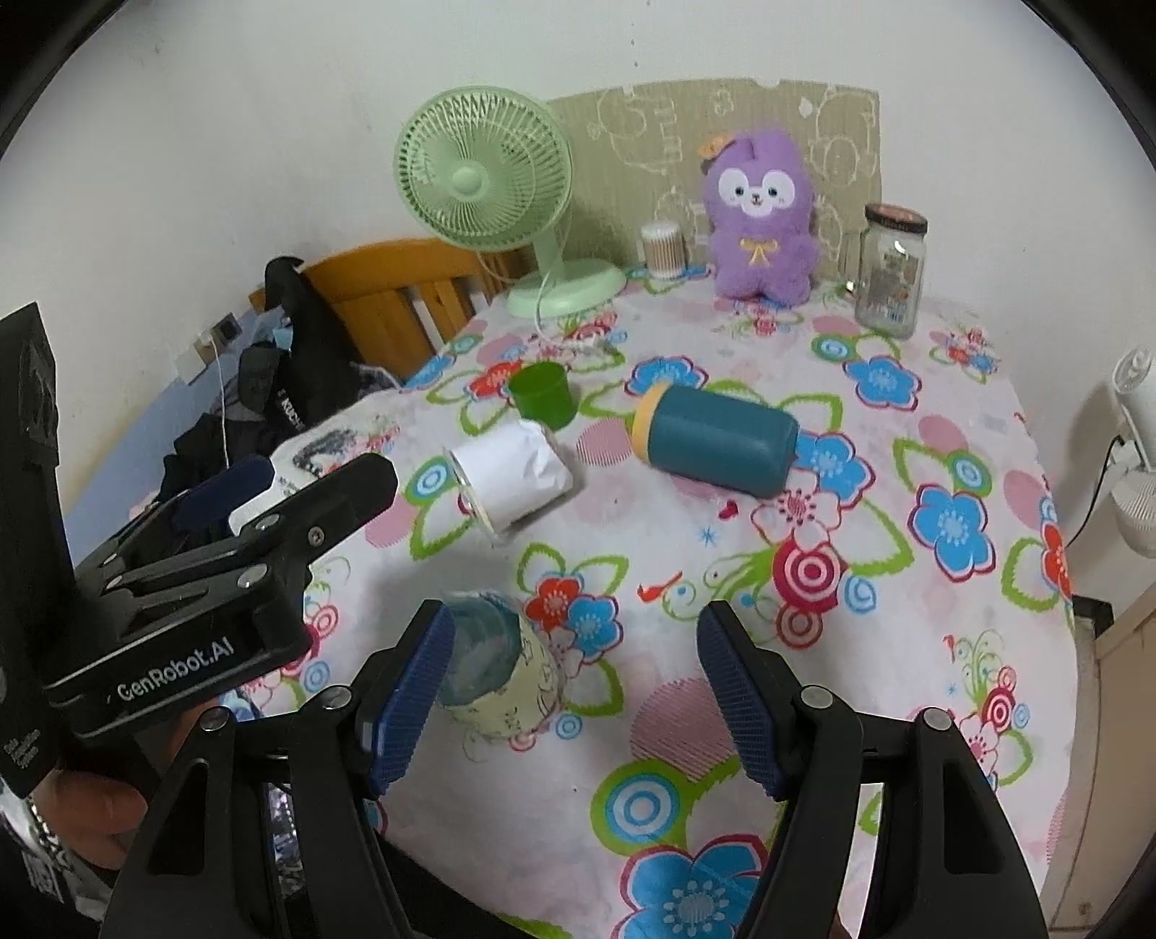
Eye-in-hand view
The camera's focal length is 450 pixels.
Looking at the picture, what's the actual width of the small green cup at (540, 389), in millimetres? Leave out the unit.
48
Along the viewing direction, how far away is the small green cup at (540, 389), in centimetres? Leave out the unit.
39.6
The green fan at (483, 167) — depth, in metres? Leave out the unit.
0.366
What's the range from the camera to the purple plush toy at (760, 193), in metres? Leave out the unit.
0.387
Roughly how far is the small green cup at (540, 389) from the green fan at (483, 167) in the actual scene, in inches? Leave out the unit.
10.1
